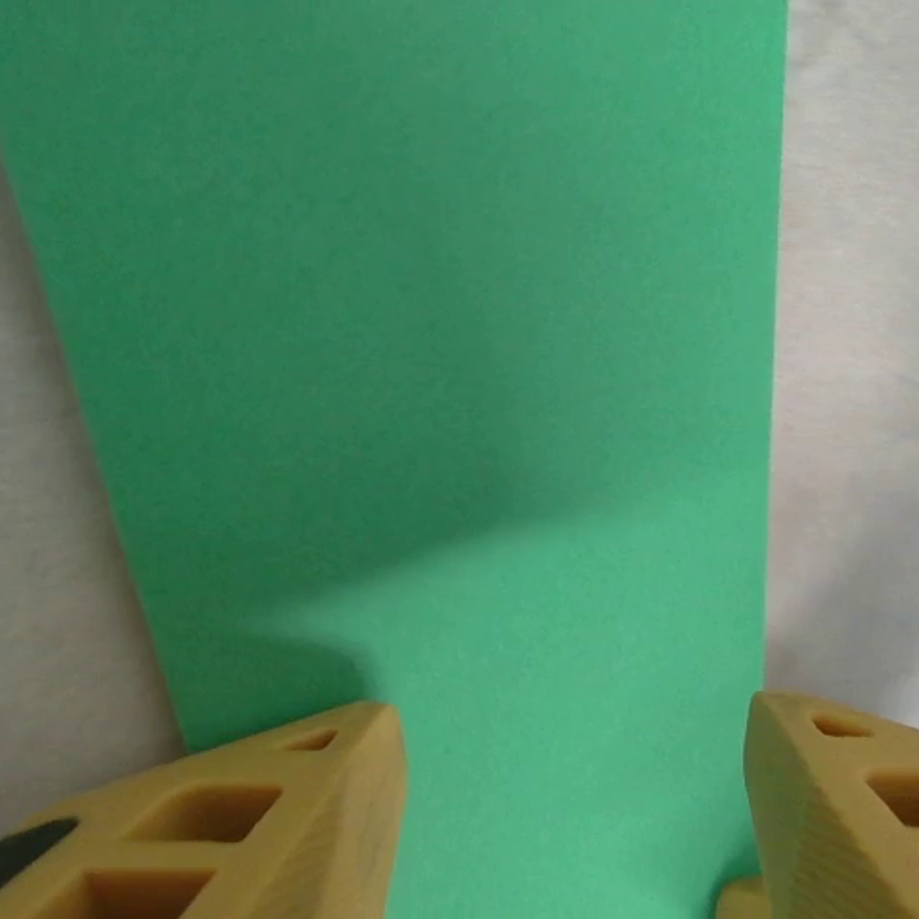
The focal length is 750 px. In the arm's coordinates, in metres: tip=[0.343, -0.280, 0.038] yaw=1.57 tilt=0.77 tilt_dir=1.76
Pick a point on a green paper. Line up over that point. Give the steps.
Green paper: pixel (408, 276)
Going straight down, the gripper lands at: (475, 663)
Gap right in the picture ≈ -0.008 m
Gap up in the picture ≈ 0.055 m
Picture right, in the arm's axes = (cos(yaw), sin(yaw)) = (cos(1.57), sin(1.57)) = (0.001, 1.000)
Picture up, in the arm's axes = (-sin(yaw), cos(yaw)) = (-1.000, 0.001)
Move = gap right × picture right + gap up × picture up = -0.008 × (0.001, 1.000) + 0.055 × (-1.000, 0.001) = (-0.055, -0.008) m
New position = tip + move = (0.343, -0.280) + (-0.055, -0.008) = (0.288, -0.288) m
Distance to move = √((-0.055)² + (-0.008)²) = 0.056 m
Lined up to begin with (within 0.02 m)? 0.056 ≥ 0.02, so no
